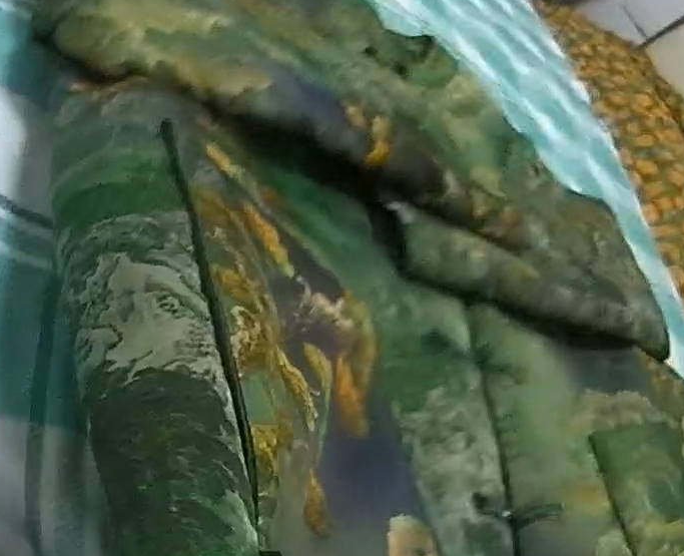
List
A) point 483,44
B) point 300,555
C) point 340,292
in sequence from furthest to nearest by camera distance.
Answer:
point 483,44
point 340,292
point 300,555

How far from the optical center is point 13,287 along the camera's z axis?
0.672 ft

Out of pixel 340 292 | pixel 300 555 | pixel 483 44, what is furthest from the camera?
pixel 483 44

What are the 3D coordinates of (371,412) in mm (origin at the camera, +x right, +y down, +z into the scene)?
(13, 58, 267)

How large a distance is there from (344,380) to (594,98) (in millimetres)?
1221

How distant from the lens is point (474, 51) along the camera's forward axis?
0.77 meters

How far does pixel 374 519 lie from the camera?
0.23 metres

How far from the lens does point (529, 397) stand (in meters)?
0.36

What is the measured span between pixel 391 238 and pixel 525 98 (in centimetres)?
56.9

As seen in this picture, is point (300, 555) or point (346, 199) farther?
point (346, 199)

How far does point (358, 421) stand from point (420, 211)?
0.516 ft

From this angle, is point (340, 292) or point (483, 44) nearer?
point (340, 292)

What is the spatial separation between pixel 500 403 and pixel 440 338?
0.05 metres

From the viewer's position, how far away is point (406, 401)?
29.0cm

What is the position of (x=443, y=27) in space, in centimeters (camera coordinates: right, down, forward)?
(13.9, -32.0, 73.8)

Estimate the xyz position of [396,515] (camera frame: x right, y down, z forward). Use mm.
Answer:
(25, 97, 245)

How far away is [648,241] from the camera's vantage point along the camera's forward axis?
952 mm

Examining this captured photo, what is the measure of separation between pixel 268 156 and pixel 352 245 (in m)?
0.06

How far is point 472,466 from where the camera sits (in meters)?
0.30

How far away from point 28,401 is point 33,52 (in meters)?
0.19

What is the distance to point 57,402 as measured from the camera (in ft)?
0.63

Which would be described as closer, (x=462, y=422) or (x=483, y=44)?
(x=462, y=422)

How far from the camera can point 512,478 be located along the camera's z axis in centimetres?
30.6
